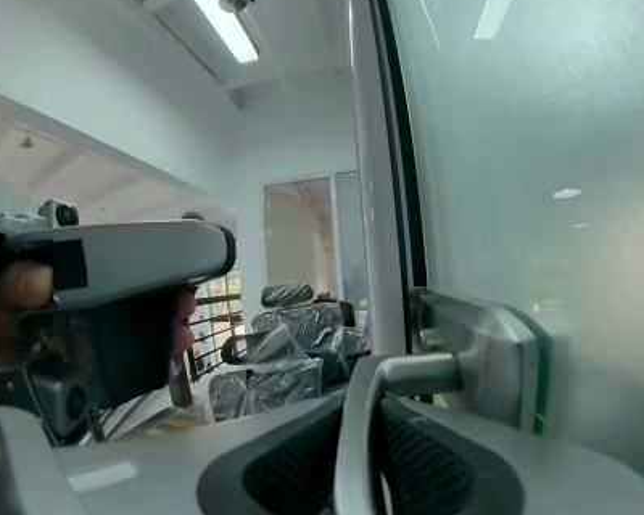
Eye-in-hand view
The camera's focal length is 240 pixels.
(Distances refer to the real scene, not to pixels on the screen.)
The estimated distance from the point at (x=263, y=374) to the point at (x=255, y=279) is 2.42 m.
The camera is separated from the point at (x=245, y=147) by 3.28 m.
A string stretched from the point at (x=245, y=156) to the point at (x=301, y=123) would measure 0.88 m.
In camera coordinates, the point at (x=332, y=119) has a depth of 3.08 m.
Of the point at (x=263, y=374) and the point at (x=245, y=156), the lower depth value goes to the point at (x=263, y=374).
